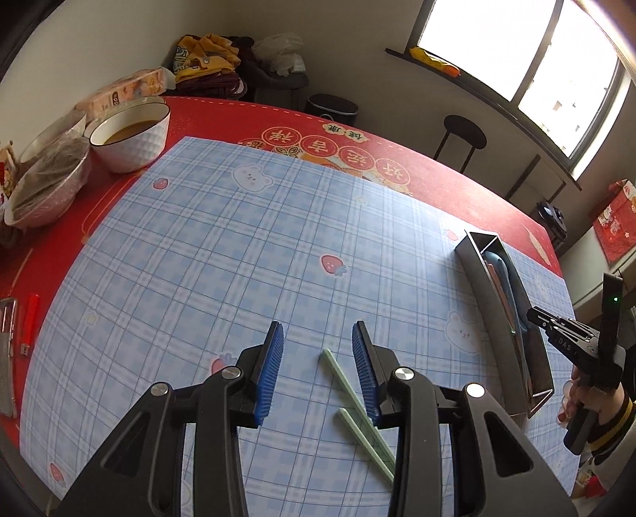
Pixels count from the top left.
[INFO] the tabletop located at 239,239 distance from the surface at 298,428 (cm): 20.3
